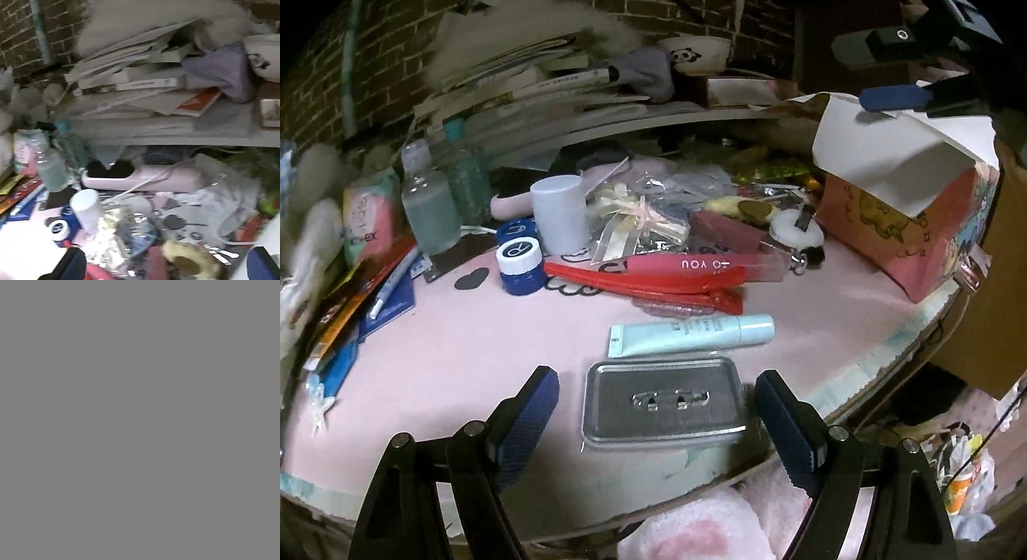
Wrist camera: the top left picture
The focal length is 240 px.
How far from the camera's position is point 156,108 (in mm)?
361

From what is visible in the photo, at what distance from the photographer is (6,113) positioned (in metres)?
0.45

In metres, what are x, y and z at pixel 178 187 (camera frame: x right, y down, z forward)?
(0.055, 0.067, 0.333)

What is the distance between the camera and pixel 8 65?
967 mm

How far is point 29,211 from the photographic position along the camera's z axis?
0.38 m

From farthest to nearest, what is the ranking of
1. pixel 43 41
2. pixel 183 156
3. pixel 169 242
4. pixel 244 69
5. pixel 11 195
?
pixel 43 41
pixel 11 195
pixel 183 156
pixel 244 69
pixel 169 242

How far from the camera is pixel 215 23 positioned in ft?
1.29

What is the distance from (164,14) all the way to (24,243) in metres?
0.47

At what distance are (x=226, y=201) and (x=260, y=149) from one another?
104 mm

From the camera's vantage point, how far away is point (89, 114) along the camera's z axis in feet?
1.38

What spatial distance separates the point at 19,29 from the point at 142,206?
92.1 cm

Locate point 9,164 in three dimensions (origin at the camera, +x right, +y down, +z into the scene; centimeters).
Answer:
(-26.8, 3.8, 43.7)

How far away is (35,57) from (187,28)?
69.7 cm

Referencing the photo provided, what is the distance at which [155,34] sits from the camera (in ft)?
1.22

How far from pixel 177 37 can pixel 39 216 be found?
0.40 meters

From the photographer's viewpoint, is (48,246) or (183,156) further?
(183,156)

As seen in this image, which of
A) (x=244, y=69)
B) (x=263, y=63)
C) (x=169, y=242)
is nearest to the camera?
(x=169, y=242)

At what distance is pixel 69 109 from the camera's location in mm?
486

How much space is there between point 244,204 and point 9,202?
1.306ft

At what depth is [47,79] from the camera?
637 mm

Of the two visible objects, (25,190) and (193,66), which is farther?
(25,190)

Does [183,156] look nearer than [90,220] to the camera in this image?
No

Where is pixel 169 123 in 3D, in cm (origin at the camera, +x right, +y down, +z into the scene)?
(4.1, -2.4, 33.9)
